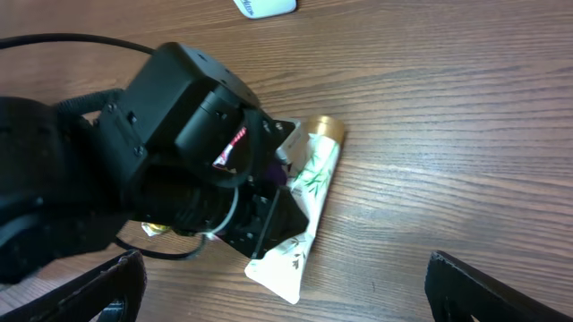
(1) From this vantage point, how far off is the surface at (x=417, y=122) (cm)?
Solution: 34.0 cm or so.
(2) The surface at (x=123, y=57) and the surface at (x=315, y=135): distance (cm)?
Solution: It comes to 44.9 cm.
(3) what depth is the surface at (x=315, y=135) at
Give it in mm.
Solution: 344 mm or so.
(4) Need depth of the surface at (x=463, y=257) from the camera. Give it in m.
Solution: The camera is 0.305 m from the surface at (x=463, y=257).
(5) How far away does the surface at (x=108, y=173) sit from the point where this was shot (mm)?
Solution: Close to 172 mm.
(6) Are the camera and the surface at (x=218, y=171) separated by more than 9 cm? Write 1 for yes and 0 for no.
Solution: 1
